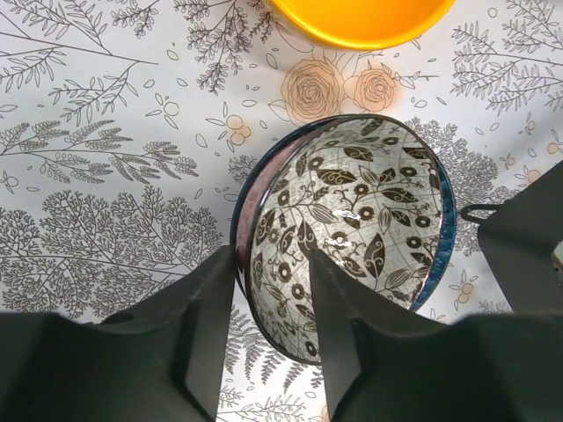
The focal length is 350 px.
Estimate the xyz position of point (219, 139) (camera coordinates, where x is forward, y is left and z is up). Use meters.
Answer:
(0.206, 0.033, 0.045)

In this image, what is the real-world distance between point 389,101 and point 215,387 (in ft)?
0.64

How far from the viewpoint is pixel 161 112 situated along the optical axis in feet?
0.65

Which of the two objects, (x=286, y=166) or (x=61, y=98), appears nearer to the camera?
(x=286, y=166)

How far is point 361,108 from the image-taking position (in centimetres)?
21.8

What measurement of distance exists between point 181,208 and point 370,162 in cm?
11.4

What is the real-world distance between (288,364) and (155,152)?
17.0cm

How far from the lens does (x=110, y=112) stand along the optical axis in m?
0.19

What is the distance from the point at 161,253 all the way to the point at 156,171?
50 mm

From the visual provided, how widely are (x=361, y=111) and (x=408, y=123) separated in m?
0.04

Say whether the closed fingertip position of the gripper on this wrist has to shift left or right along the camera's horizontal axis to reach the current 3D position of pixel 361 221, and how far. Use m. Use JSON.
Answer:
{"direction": "right", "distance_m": 0.052}

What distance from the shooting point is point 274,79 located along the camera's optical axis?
20.5 centimetres

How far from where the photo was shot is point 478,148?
23.8 centimetres

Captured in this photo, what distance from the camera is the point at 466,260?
255 mm

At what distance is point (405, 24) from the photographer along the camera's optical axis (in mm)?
160

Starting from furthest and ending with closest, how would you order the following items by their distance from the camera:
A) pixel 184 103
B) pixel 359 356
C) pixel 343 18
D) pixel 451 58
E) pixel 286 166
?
pixel 451 58, pixel 184 103, pixel 343 18, pixel 286 166, pixel 359 356

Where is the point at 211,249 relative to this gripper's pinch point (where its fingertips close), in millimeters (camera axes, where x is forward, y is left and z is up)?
(69, 38, -4)

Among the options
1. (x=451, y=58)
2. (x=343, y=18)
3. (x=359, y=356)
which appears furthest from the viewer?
(x=451, y=58)

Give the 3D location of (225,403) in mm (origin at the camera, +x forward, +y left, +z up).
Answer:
(242, 35, -134)

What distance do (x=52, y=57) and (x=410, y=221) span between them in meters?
0.21

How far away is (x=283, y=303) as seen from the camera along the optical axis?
0.17 meters

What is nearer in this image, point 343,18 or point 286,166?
point 286,166

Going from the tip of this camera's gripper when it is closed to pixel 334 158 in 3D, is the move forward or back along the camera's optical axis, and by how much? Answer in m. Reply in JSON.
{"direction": "forward", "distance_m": 0.030}

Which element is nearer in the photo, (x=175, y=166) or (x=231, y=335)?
(x=175, y=166)

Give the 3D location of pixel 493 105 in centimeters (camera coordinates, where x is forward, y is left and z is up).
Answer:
(23.4, -15.0, 7.5)

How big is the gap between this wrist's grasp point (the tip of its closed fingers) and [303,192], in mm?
48

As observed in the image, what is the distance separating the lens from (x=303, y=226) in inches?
7.49
